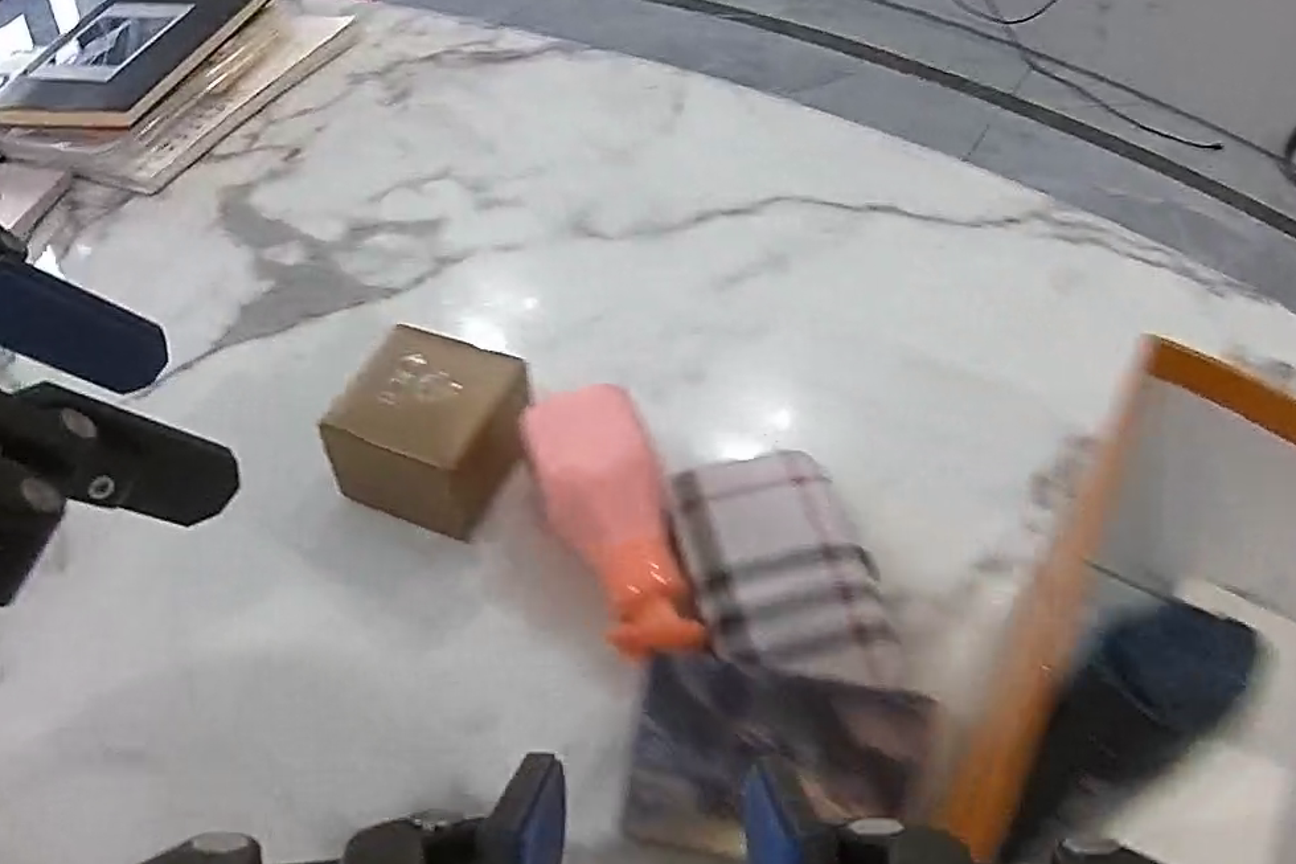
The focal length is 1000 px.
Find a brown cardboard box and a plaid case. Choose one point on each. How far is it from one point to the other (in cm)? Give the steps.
Brown cardboard box: pixel (425, 425), depth ≈ 34.1 cm
Plaid case: pixel (780, 568), depth ≈ 33.4 cm
Difference across the image ≈ 13.3 cm
Depth difference = 34.1 - 33.4 = 0.7 cm
Total distance = √(difference across the image² + depth difference²) = √(13.3² + 0.7²) = 13.3 cm
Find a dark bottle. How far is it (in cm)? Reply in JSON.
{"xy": [1151, 686], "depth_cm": 17.9}
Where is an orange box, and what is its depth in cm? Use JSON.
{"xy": [1054, 633], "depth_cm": 21.2}
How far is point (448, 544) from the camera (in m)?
0.365
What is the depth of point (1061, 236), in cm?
48.7
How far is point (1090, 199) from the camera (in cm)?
122.2
